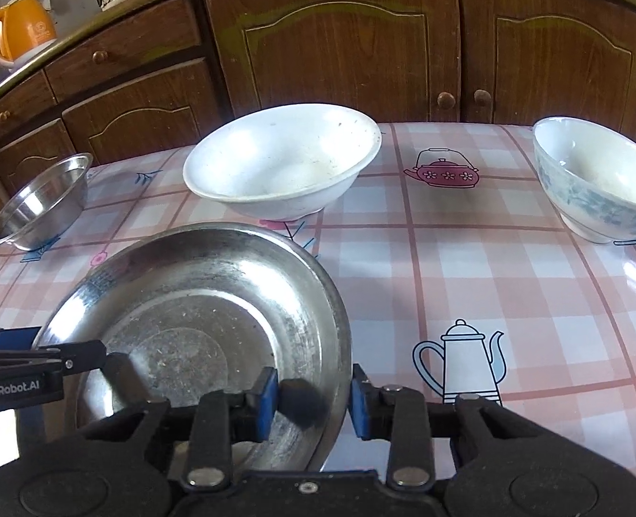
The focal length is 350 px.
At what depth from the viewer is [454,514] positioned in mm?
42

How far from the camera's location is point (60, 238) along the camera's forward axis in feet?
1.058

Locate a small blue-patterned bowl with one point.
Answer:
(604, 176)

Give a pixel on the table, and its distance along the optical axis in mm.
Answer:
[494, 281], 202 mm

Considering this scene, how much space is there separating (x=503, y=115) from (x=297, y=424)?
0.551 meters

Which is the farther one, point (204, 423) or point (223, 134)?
point (223, 134)

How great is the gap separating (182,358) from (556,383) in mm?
200

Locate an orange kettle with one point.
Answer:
(18, 30)

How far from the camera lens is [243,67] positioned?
492 millimetres

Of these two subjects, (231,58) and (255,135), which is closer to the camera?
(255,135)

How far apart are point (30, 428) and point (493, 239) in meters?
0.316

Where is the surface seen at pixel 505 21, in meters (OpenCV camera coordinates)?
(0.273, -0.352, 0.371)

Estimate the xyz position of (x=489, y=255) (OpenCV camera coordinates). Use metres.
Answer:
(0.116, -0.004, 0.219)

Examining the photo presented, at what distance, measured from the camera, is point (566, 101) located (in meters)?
0.426

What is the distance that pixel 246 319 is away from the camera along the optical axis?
0.181 metres

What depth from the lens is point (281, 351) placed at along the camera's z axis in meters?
0.164

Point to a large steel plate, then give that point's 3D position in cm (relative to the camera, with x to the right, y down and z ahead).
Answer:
(193, 298), at (-7.2, 2.3, 19.5)

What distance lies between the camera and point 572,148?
233 millimetres

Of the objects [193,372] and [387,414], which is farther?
[193,372]

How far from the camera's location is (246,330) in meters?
0.177

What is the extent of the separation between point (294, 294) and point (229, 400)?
0.284ft
